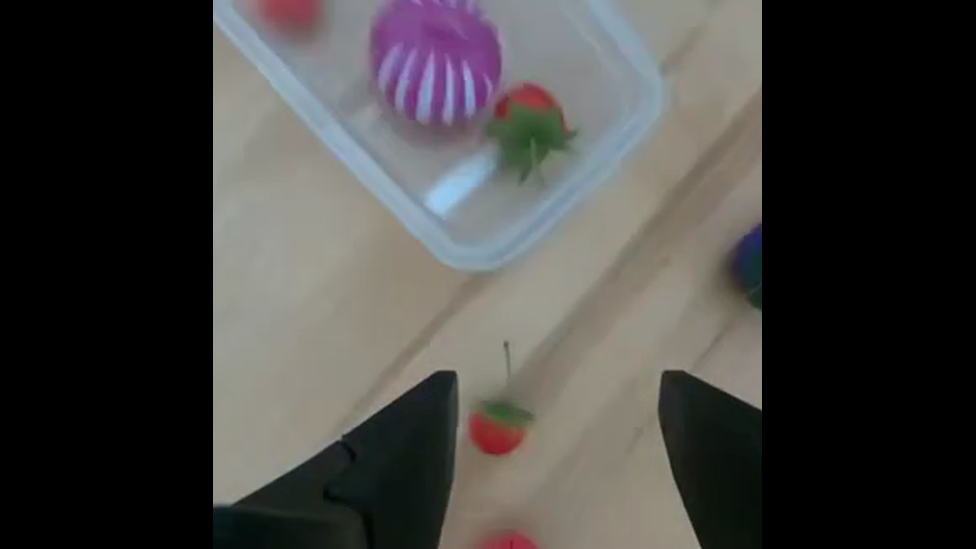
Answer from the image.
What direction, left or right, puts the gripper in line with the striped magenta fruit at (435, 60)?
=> Left
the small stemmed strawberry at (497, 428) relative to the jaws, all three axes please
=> Left 0.018 m, then down 0.078 m, then forward 0.111 m
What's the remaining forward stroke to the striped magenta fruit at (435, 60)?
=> 0.135 m
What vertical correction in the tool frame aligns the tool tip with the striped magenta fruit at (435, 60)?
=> Up 0.074 m
